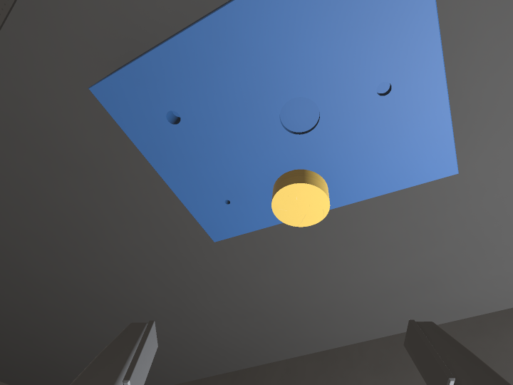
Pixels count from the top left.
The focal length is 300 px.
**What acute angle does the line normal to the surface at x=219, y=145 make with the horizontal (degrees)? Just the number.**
90

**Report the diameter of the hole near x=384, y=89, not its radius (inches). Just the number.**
0.3

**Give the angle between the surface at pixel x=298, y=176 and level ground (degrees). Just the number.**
90

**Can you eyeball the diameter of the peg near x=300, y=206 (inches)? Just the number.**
1.7

